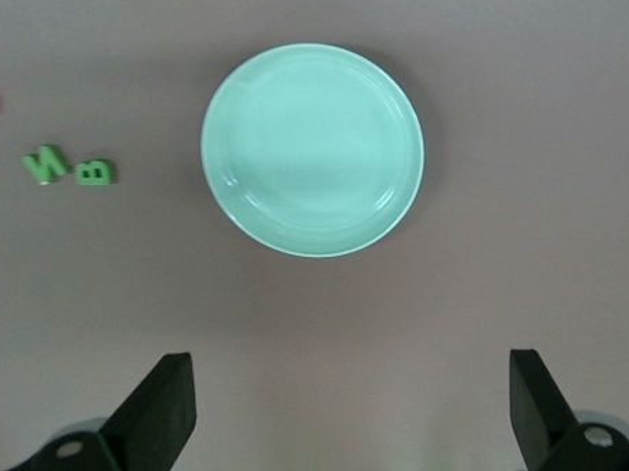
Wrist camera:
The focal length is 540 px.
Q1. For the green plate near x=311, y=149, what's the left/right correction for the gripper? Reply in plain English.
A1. Lining my fingers up with the green plate near x=311, y=149 takes a sideways move of 0.057 m left.

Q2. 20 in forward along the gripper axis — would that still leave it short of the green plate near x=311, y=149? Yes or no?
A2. No

